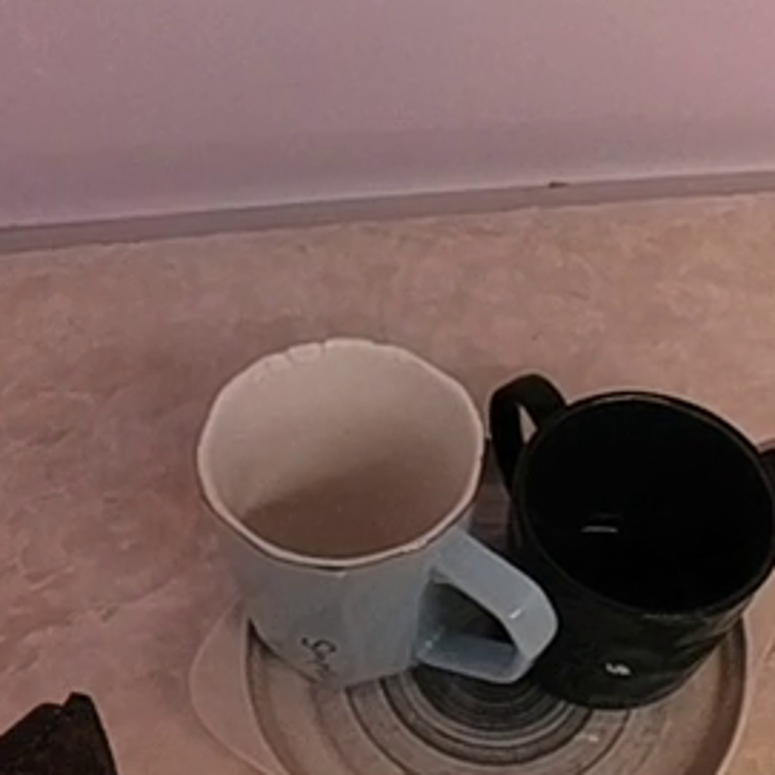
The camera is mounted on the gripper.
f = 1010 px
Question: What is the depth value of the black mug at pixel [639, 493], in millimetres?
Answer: Roughly 361 mm.

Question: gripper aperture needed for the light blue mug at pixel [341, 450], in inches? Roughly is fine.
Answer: Somewhere near 3 in.

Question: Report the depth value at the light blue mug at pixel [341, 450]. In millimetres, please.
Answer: Maybe 328 mm.

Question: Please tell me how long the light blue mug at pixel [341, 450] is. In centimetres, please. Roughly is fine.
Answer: It's about 11 cm long.

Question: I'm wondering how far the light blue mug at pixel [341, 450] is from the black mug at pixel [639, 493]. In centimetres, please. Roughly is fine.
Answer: Close to 11 cm.

